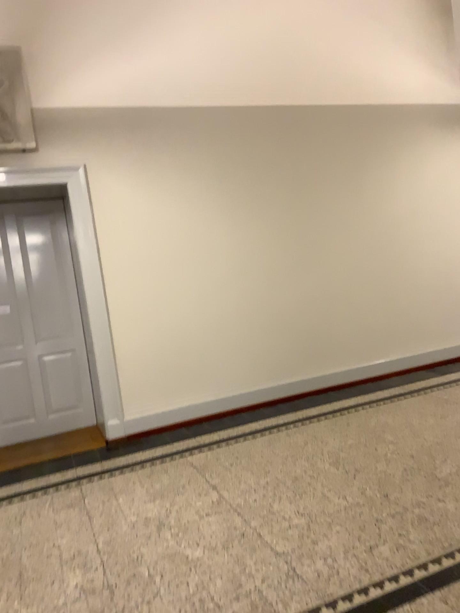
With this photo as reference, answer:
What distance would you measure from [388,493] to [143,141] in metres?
3.56

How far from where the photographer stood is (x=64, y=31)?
444 centimetres

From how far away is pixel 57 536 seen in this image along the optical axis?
118 inches

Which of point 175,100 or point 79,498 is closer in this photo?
point 79,498

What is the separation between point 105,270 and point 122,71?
5.91 feet

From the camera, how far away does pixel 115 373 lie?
462 centimetres

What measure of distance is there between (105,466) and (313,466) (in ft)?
5.42

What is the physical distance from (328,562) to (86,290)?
9.97 feet

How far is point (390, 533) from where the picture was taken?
2605 millimetres

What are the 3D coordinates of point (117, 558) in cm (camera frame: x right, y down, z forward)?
(-59, 132, 268)

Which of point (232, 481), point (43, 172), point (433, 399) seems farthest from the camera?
point (433, 399)

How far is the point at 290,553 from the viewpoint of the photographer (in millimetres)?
2537

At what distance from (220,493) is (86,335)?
2010mm

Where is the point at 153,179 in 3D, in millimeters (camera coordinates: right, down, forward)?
(-719, -1160, 4754)

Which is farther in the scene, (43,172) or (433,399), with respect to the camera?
(433,399)

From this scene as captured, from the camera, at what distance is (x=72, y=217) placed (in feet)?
14.7

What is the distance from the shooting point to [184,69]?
476 cm

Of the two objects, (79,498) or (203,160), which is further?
(203,160)

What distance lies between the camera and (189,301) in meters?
4.89

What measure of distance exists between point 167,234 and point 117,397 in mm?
1567

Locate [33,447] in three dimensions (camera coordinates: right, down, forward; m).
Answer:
(-1.76, 1.27, 4.57)

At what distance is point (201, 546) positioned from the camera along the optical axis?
2705mm

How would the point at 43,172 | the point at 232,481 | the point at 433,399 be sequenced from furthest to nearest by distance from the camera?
the point at 433,399 → the point at 43,172 → the point at 232,481
